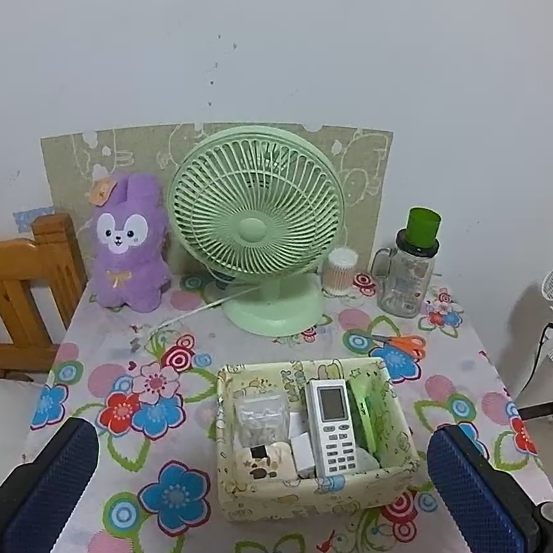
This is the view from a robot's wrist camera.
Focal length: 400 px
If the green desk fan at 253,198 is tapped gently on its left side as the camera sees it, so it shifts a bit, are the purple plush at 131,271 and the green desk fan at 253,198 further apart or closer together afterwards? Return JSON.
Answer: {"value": "further apart"}
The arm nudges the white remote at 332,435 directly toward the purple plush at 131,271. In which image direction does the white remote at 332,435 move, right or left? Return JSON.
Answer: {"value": "left"}
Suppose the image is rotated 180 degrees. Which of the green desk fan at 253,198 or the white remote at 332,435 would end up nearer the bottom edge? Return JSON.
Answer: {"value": "the green desk fan"}
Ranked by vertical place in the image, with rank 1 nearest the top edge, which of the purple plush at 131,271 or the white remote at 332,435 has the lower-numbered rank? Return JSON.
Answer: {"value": "the purple plush"}
